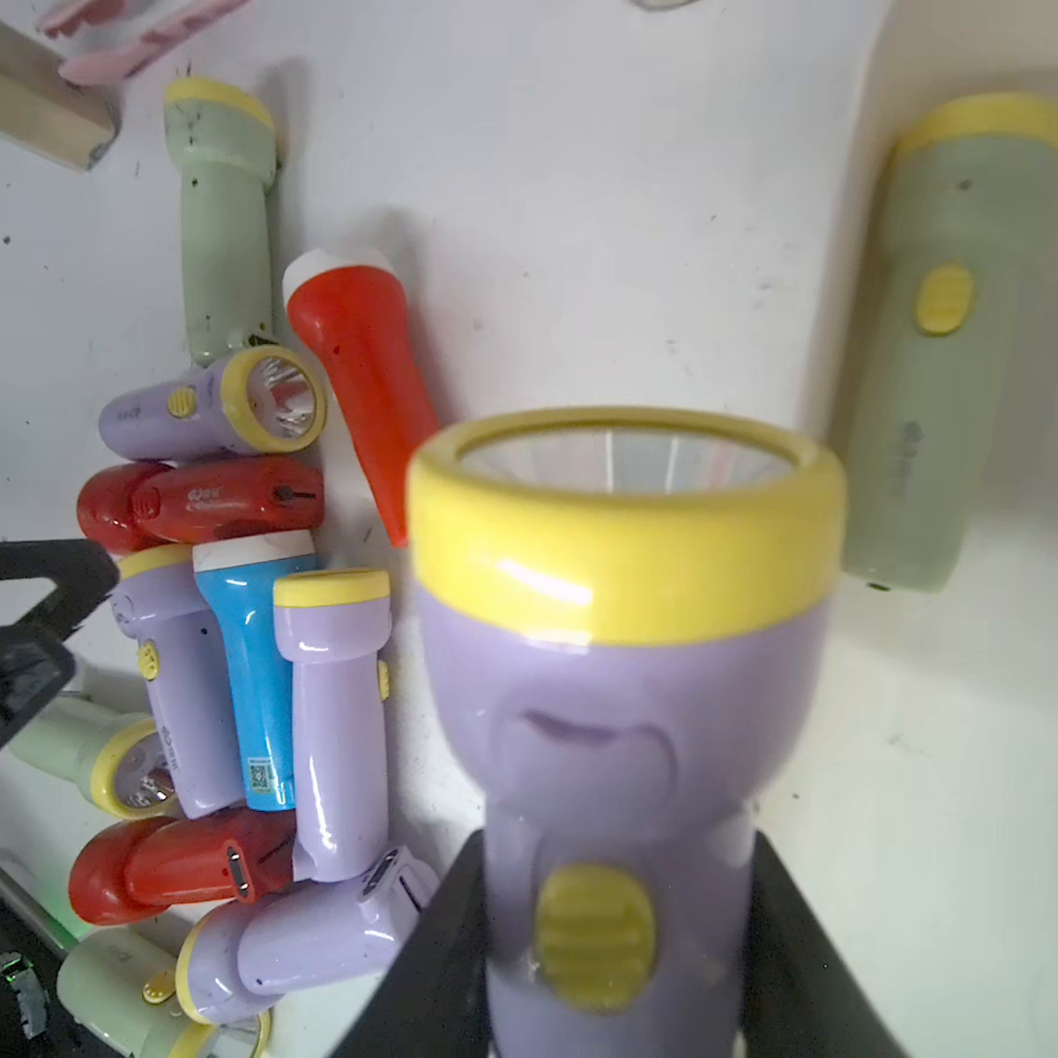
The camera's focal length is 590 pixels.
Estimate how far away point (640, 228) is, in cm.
23.4
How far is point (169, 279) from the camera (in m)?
0.342
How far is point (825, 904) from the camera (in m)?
0.200
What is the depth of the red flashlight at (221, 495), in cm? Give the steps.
Physical size ≈ 12.4 cm
Edges: (78, 515), (322, 482)
Size in pixels = √((322 − 78)² + (515 − 482)²) = 246 px
Distance = focal length × physical size ÷ size in pixels = 590 × 12.4 ÷ 246 = 29.7 cm
